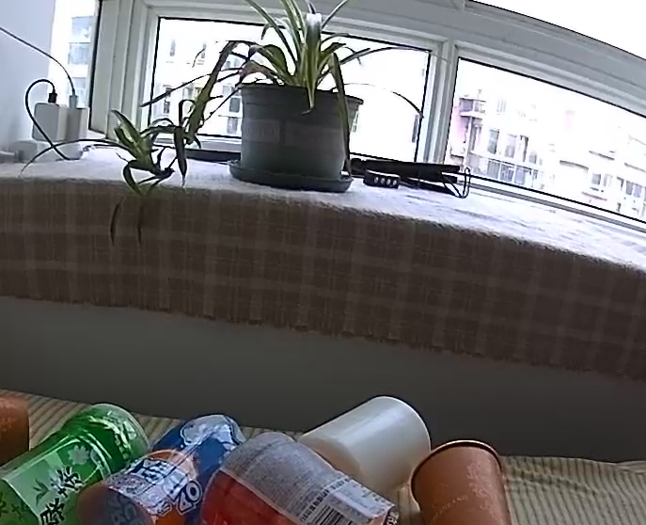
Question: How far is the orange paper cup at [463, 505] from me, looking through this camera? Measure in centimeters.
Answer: 34.0 cm.

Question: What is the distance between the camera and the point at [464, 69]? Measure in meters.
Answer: 1.288 m.

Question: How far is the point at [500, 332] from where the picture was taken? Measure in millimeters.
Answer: 593 mm.

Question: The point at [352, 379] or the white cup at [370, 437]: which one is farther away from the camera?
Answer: The point at [352, 379].

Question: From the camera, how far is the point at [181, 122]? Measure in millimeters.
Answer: 513 mm.

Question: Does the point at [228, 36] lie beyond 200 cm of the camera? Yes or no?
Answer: No.

